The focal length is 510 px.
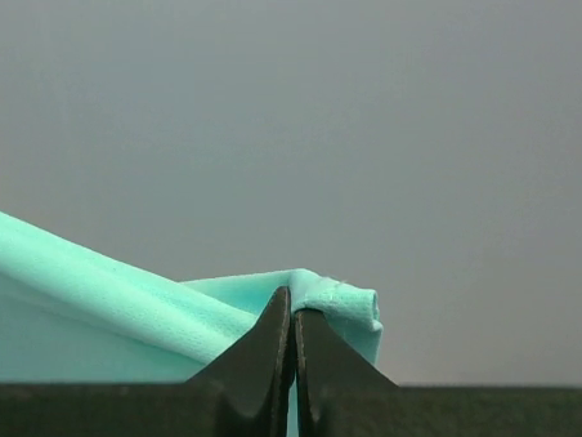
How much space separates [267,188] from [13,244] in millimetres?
351

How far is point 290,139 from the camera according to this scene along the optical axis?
51.6 centimetres

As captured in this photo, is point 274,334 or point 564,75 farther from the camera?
point 564,75

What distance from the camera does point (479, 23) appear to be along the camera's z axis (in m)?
0.41

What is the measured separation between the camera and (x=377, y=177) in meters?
0.51

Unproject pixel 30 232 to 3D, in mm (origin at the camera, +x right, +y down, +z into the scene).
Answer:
(-117, 6, 228)

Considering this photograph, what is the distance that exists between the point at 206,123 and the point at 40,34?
7.94 inches

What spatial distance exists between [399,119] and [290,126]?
10.9 centimetres

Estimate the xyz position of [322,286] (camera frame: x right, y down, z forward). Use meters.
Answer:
(0.008, 0.018, 0.133)

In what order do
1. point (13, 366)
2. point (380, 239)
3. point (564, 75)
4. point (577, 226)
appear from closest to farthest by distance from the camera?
point (13, 366), point (564, 75), point (577, 226), point (380, 239)

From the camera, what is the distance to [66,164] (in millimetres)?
628

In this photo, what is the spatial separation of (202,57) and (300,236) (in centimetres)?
21.5

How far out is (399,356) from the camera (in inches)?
24.31

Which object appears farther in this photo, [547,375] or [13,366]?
[547,375]

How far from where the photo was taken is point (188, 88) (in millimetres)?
523

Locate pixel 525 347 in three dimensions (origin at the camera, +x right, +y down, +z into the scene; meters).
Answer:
(0.261, 0.143, 0.552)

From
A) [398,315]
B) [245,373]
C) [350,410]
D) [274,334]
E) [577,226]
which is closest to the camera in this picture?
[350,410]

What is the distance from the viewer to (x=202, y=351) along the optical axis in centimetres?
16.2

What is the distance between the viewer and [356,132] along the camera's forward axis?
0.49 metres

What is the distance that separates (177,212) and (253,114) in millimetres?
170

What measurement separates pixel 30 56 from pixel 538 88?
51.8cm

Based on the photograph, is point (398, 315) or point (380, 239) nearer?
point (380, 239)

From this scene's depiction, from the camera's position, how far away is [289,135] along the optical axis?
51.4 cm
